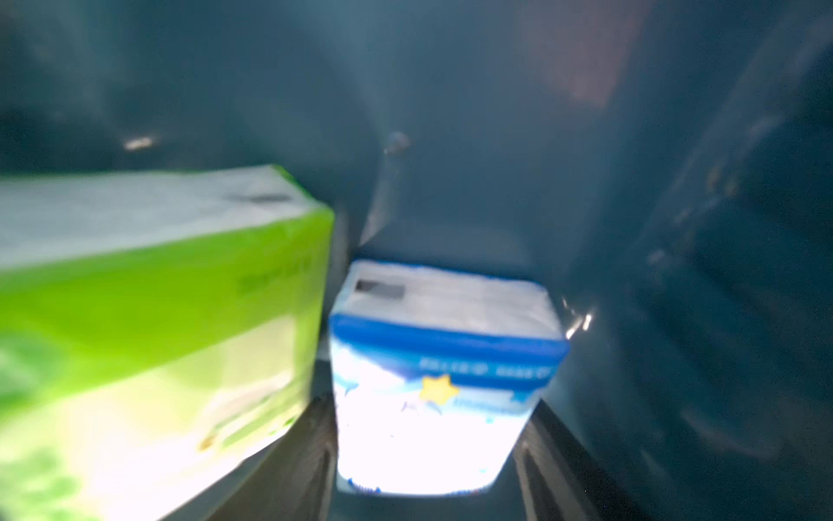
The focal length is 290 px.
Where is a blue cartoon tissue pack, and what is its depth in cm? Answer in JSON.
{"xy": [429, 344], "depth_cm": 6.1}
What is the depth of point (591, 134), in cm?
6.4
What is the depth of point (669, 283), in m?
0.07
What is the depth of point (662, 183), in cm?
6.8
